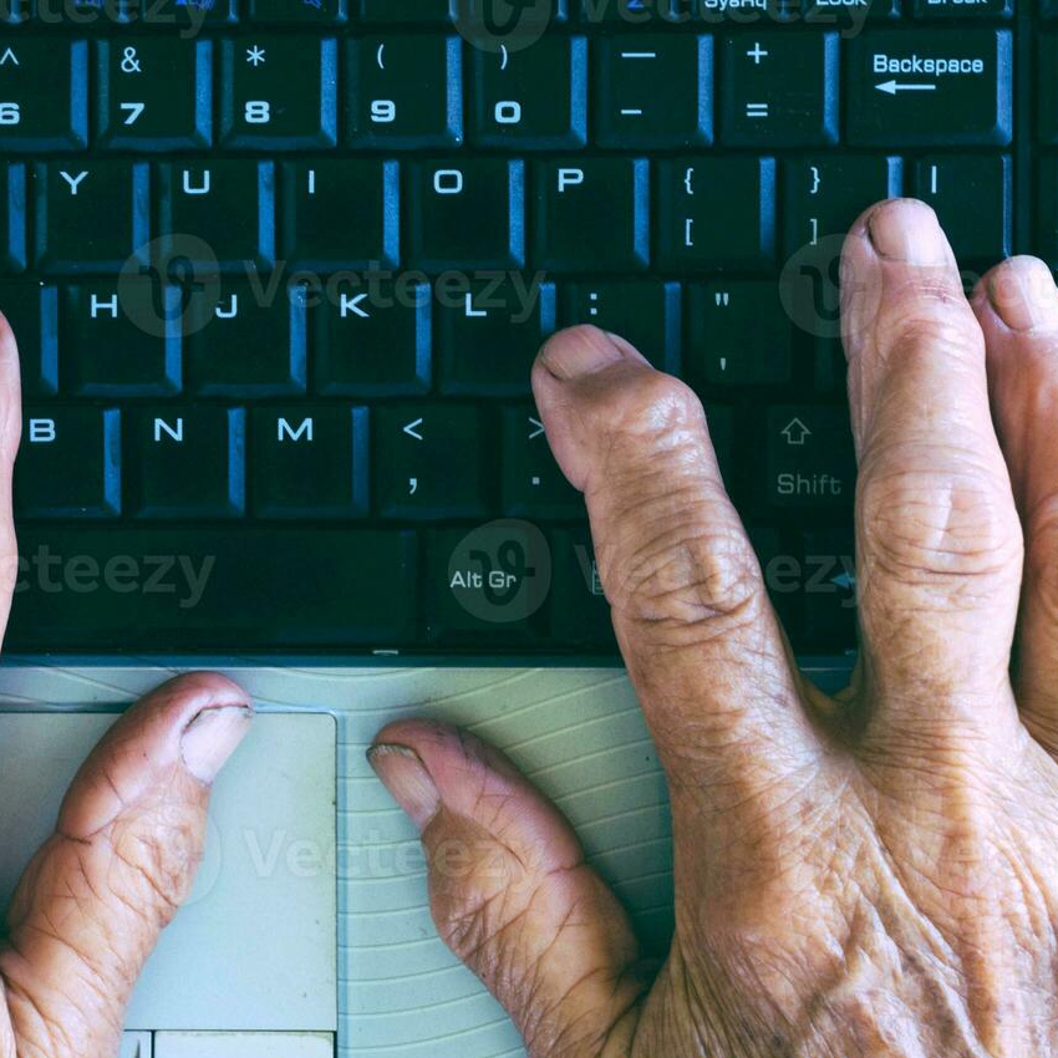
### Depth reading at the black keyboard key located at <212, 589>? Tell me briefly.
The black keyboard key located at <212, 589> sits about 10.4 in away.

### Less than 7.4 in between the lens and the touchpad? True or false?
False.

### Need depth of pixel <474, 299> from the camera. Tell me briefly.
Estimated at 10.2 in.

